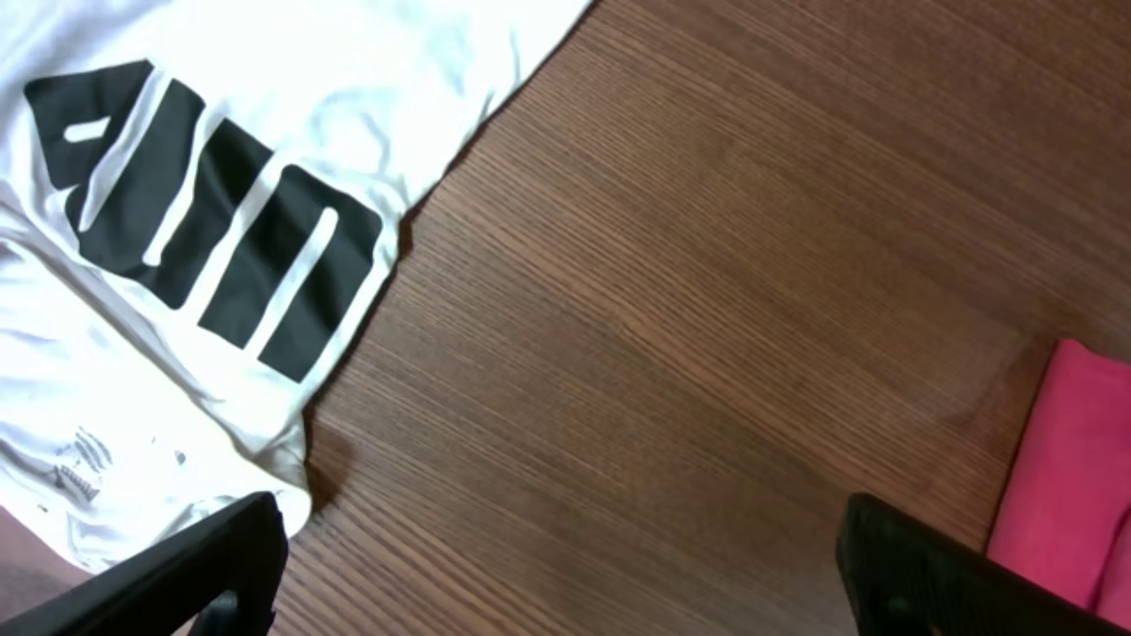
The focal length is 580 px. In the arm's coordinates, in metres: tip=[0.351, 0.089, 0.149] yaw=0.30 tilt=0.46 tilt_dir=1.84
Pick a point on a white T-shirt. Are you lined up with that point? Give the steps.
White T-shirt: pixel (234, 133)
Going straight down, the gripper lands at: (557, 397)
Offset right in the picture ≈ -0.133 m
Offset up in the picture ≈ 0.108 m
Picture right, in the arm's axes = (cos(yaw), sin(yaw)) = (cos(0.30), sin(0.30)) = (0.955, 0.296)
Picture up, in the arm's axes = (-sin(yaw), cos(yaw)) = (-0.296, 0.955)
Move = offset right · picture right + offset up · picture up = -0.133 · (0.955, 0.296) + 0.108 · (-0.296, 0.955) = (-0.159, 0.064) m
Target = tip + move = (0.351, 0.089) + (-0.159, 0.064) = (0.192, 0.153) m
Distance to move = √((-0.159)² + 0.064²) = 0.171 m
Lined up (within 0.02 m)? 0.171 ≥ 0.02, so no
